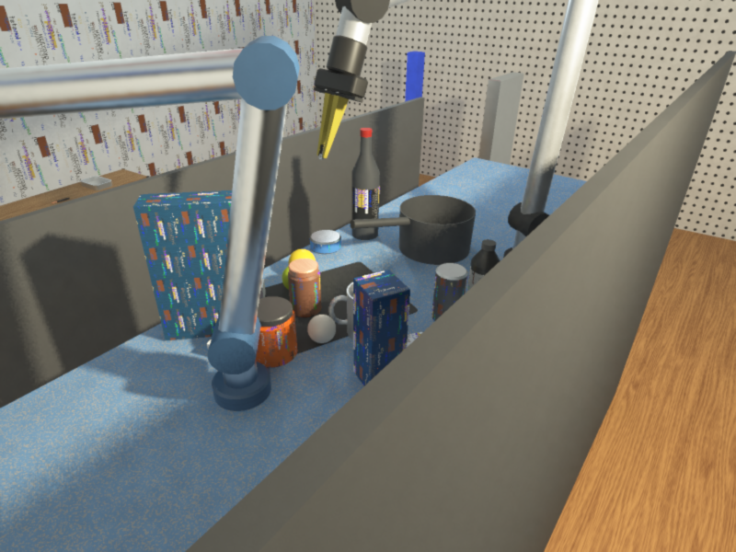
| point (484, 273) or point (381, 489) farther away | point (484, 273) |
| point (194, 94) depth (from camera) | 61.8 centimeters |
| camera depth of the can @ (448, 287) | 101.9 centimeters |
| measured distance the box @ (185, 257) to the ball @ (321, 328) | 28.7 centimeters |
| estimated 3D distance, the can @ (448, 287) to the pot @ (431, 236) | 27.2 centimeters |
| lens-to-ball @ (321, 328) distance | 98.0 centimeters |
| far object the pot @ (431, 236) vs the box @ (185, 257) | the pot |
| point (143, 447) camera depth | 78.6 centimeters |
